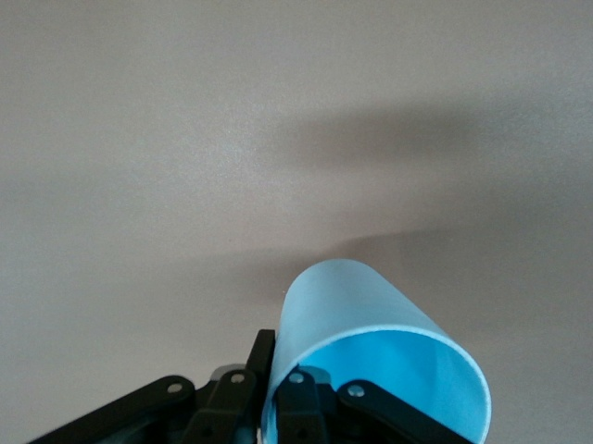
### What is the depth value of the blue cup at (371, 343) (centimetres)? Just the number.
19.8

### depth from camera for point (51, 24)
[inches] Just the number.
8.6

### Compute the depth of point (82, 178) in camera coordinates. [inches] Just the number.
9.4

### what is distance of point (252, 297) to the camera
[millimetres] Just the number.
241

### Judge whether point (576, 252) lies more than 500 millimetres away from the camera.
Nope

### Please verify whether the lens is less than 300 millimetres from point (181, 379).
Yep

